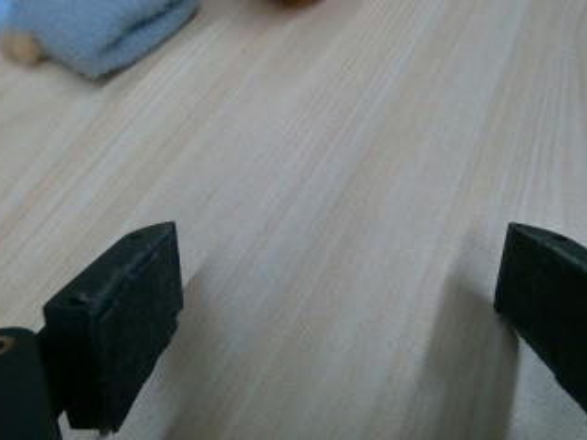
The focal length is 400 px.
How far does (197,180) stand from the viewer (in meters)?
0.12

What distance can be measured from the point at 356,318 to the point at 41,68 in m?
0.14

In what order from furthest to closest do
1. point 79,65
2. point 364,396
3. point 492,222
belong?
point 79,65 > point 492,222 > point 364,396

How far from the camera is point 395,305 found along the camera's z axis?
4.05 inches

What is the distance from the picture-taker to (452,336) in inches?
3.88

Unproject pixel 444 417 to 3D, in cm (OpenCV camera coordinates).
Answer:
(3.5, 4.6, 9.0)

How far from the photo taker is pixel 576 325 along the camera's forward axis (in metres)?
0.07

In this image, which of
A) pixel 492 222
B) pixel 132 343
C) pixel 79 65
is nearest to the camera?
pixel 132 343

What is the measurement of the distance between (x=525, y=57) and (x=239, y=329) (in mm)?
139

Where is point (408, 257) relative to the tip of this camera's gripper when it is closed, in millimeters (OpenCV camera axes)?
(19, 3, -4)

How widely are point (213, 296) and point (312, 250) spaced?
0.03m

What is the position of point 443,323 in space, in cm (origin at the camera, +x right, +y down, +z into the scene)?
(3.8, 2.6, 10.0)

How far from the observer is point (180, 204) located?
11.8 centimetres

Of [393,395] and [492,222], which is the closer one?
[393,395]

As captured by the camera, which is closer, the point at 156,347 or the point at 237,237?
the point at 156,347

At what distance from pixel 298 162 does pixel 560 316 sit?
7.9 cm

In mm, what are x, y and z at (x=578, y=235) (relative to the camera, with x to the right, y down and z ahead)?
(81, 4, 110)

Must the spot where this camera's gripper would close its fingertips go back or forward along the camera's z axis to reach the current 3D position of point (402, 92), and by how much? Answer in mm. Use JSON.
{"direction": "forward", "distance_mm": 23}

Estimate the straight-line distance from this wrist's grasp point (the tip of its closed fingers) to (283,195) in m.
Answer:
0.02

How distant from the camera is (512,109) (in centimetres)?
13.3

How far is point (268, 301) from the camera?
4.09 inches

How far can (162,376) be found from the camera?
0.315ft

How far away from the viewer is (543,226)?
0.368 ft

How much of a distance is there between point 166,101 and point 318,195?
6.3 centimetres

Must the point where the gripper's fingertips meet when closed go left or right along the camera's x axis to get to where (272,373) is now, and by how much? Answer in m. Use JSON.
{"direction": "left", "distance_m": 0.018}

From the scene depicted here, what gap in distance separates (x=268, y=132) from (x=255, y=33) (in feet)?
0.16
